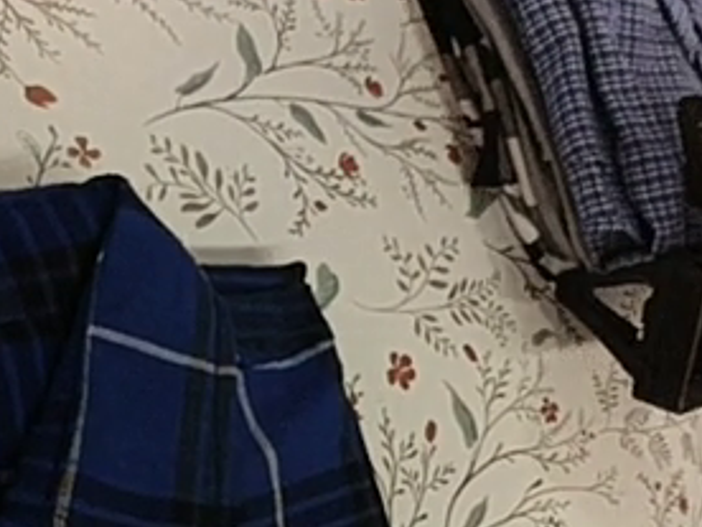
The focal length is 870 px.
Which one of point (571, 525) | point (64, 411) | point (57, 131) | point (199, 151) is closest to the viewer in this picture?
point (64, 411)

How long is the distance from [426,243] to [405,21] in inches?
5.16

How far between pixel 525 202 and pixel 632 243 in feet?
0.233

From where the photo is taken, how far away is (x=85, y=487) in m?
0.213

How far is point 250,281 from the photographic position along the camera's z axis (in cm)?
30.1

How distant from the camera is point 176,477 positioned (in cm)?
23.5

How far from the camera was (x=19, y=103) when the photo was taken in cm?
28.8

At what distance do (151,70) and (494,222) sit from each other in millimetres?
198

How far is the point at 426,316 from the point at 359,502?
117 mm

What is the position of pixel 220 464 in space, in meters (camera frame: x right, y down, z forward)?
(-0.038, 0.059, 0.246)

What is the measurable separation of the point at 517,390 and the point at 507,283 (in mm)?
55

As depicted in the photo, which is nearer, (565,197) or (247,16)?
(247,16)

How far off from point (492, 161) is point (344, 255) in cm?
12.6

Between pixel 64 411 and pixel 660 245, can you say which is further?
pixel 660 245

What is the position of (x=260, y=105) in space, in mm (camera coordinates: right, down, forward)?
(-37, -67, 365)

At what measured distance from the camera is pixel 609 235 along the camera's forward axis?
40.4 centimetres

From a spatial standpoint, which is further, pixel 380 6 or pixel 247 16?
pixel 380 6

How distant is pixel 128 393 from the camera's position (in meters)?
0.233

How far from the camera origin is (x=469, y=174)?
44.6 cm

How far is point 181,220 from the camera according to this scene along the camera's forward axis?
1.043 ft

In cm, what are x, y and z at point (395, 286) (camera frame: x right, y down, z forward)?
(1.9, 1.0, 38.1)

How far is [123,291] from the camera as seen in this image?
24.4 centimetres

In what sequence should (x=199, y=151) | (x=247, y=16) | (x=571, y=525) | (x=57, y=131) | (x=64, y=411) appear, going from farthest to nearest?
(x=571, y=525) → (x=247, y=16) → (x=199, y=151) → (x=57, y=131) → (x=64, y=411)
